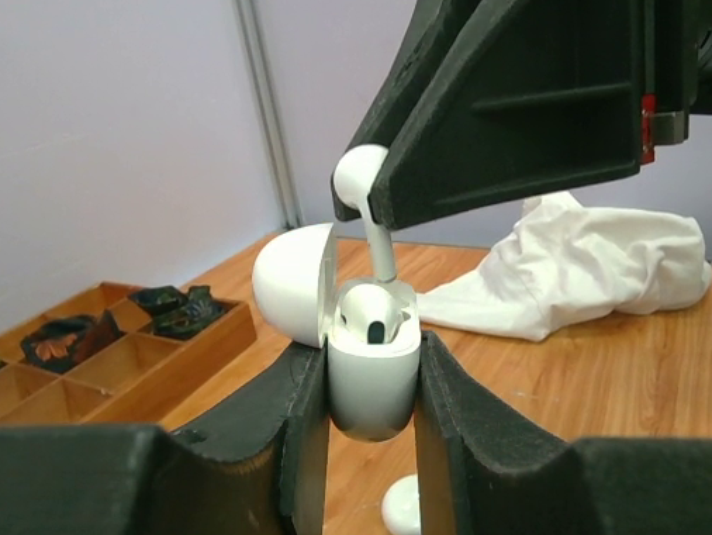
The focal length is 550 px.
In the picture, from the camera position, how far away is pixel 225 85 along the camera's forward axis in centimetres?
90.0

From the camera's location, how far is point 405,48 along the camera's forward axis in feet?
0.497

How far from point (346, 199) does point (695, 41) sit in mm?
109

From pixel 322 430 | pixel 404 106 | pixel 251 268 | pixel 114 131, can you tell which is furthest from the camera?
pixel 251 268

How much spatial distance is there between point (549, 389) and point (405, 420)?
0.387m

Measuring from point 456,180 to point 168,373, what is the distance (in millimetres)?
461

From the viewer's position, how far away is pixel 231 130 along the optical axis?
0.918 m

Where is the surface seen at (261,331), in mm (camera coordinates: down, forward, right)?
(75, 649, -111)

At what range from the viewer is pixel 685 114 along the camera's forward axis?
0.150m

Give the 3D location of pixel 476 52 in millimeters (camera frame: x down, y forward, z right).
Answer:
(-50, 128, 28)

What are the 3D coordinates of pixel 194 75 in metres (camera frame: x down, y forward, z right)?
(-0.294, 0.847, -0.246)

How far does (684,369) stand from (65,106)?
0.739 metres

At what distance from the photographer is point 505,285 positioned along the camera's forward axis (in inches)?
24.04

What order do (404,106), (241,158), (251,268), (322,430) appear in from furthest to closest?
(241,158) → (251,268) → (404,106) → (322,430)

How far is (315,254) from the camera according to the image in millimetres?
121

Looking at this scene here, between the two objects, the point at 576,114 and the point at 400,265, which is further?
the point at 400,265

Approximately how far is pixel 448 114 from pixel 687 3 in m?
0.079

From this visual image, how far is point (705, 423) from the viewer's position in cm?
40.1

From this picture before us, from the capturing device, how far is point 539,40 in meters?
0.139

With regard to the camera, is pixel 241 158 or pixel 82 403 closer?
pixel 82 403

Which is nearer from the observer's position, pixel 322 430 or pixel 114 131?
pixel 322 430

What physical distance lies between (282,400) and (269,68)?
93.3 cm

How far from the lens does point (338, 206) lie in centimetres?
14.0
